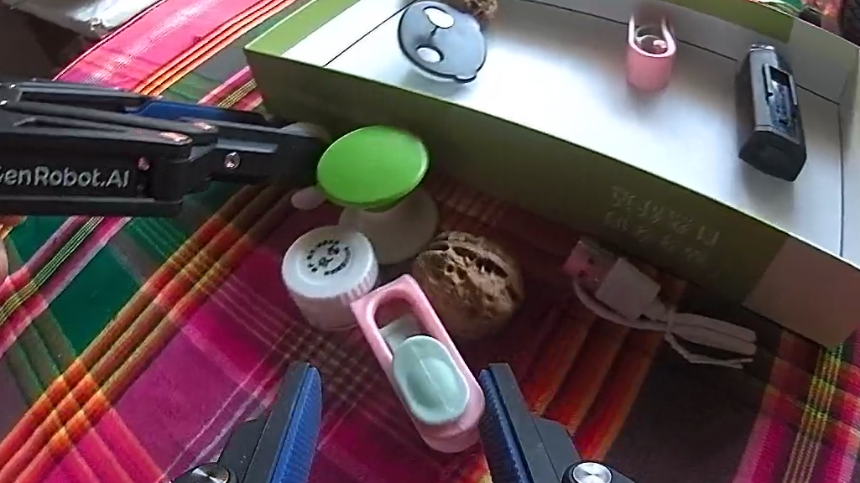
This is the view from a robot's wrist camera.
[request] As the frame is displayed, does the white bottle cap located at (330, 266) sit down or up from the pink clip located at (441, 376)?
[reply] Up
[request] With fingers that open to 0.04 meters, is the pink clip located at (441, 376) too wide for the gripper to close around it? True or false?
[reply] False
